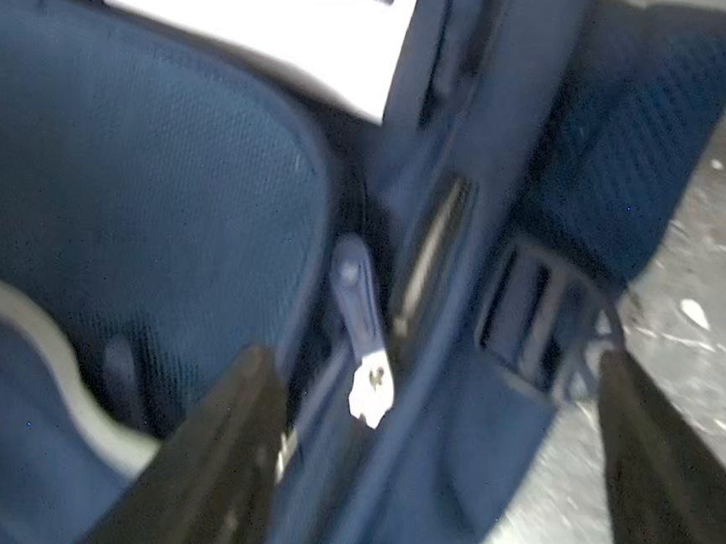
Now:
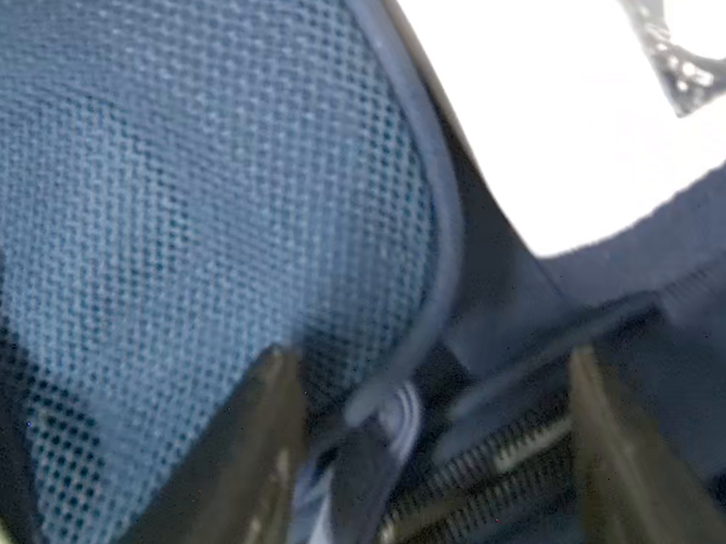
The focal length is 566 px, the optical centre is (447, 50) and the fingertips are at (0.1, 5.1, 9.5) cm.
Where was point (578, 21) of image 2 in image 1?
[323, 2]
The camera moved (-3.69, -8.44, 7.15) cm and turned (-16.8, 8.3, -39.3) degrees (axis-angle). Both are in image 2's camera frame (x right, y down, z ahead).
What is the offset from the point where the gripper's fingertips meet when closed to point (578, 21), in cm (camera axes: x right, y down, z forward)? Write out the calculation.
Match in image 1: (323, 2)
Lens distortion: small
Without the rotation = (323, 2) rotated by (16.8, -8.3, 39.3) degrees = (351, -276)
Disparity in y = -276 - 21 = -297 px
Pixels from centre = -276 - 50 = -326 px
Depth = (focal length × move down - pixels from centre × move ahead) / disparity = (566 × (-8.44) - (-326) × 7.15) / (-297) = (-4777.04 - (-2330.9)) / (-297) = -2446.14 / (-297) = 8.2 cm
Right of the camera = (x - centre x) × depth / focal length = (578 - 447) × 8.2 / 566 = 1.9 cm
Down from the camera = (y - centre y) × depth / focal length = (21 - 50) × 8.2 / 566 = -0.4 cm
Offset = (right, down, depth) - fingertips = (1.9, -0.4, 8.2) - (0.1, 5.1, 9.5) = (1.8, -5.5, -1.3) cm
Between the fingers? no
